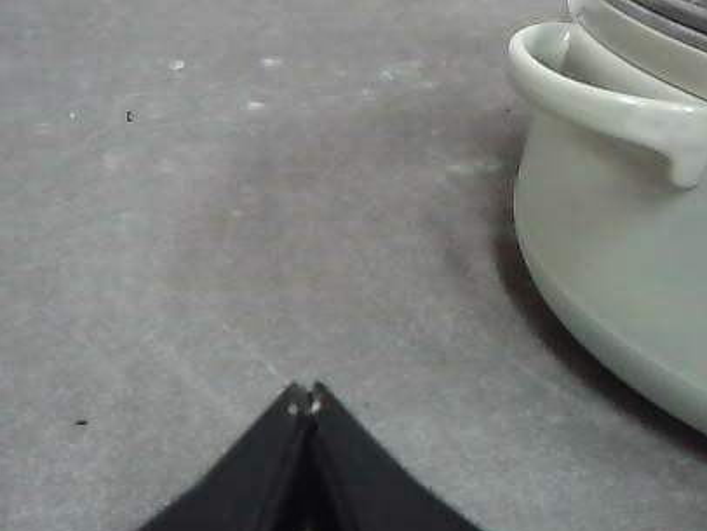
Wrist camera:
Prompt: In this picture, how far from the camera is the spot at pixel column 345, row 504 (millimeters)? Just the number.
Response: 90

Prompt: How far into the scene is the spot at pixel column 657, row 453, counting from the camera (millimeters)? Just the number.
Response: 280

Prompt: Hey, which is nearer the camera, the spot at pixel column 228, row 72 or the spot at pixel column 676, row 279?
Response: spot at pixel column 676, row 279

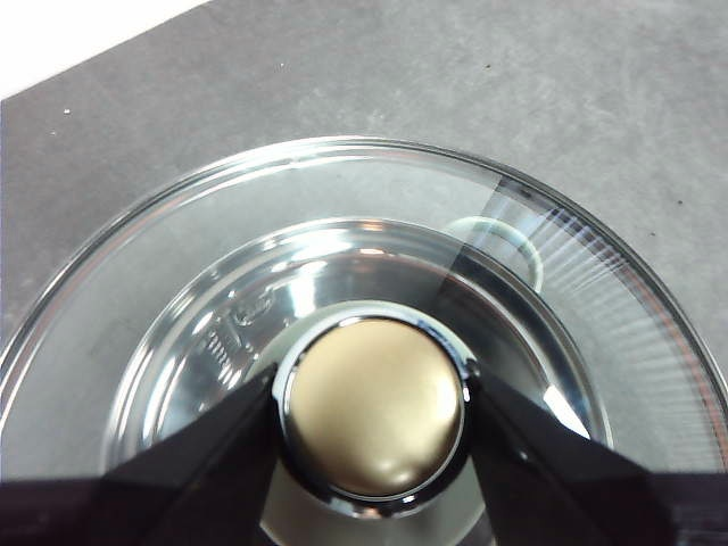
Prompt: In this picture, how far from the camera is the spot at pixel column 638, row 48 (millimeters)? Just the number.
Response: 601

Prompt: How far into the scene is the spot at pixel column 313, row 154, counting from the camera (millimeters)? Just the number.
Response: 213

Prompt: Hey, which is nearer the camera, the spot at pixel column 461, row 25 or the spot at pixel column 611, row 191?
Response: spot at pixel column 611, row 191

